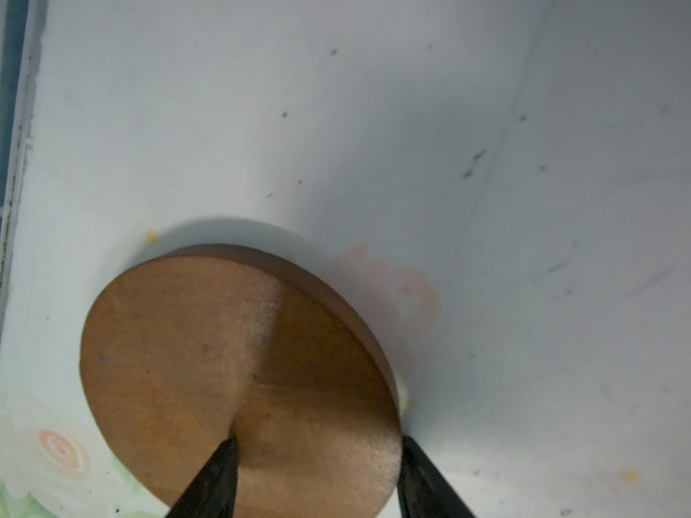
Prompt: Range to the point at (220, 345)?
A: 0.8 inches
B: 3.1 inches
C: 1.6 inches
D: 0.4 inches
Response: B

Prompt: Please determine how far apart the point at (38, 361) and the point at (581, 426) are.
A: 4.0 inches
B: 2.1 inches
C: 14.9 inches
D: 7.7 inches
Response: D

Prompt: Depth to the point at (650, 249), please.
A: 1.2 inches
B: 1.9 inches
C: 2.8 inches
D: 4.3 inches
Response: C

